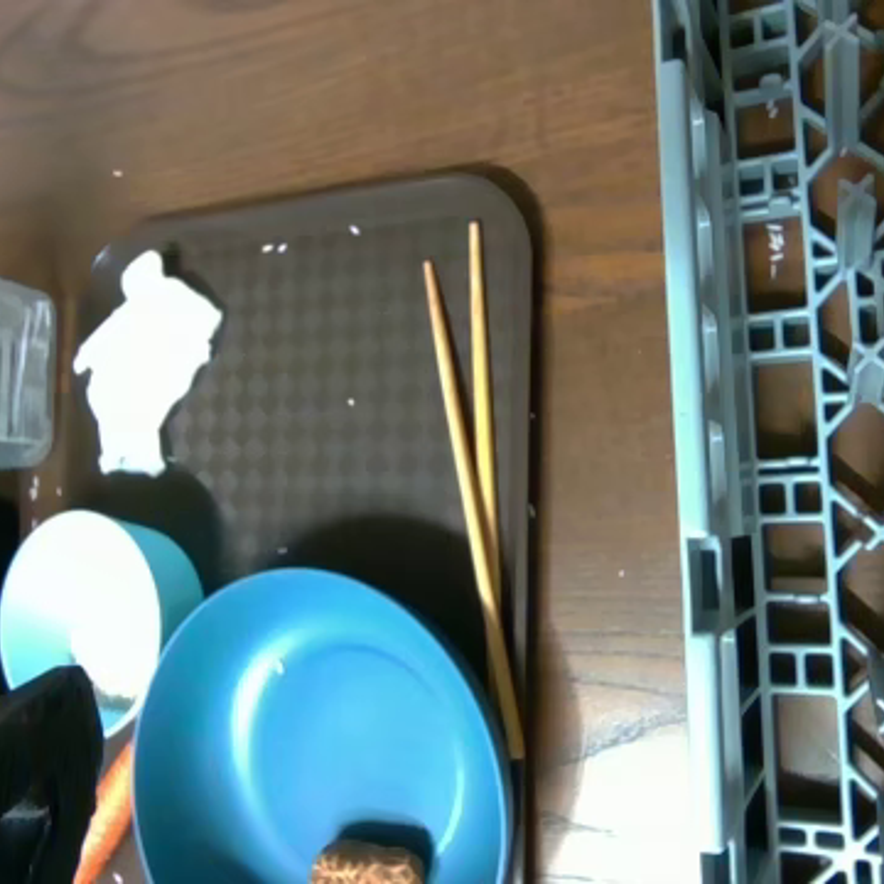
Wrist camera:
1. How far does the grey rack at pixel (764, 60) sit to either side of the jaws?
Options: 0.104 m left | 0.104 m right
0.104 m right
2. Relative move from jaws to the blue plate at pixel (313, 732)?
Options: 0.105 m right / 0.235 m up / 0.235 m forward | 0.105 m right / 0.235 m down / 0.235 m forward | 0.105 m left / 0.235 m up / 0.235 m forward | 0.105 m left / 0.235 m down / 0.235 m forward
0.105 m left / 0.235 m down / 0.235 m forward
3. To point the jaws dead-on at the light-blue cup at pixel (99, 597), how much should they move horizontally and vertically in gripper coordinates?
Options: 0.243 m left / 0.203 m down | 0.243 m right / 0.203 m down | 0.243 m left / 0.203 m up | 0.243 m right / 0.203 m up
0.243 m left / 0.203 m down
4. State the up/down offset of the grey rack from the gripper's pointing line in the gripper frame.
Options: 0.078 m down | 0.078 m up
0.078 m up
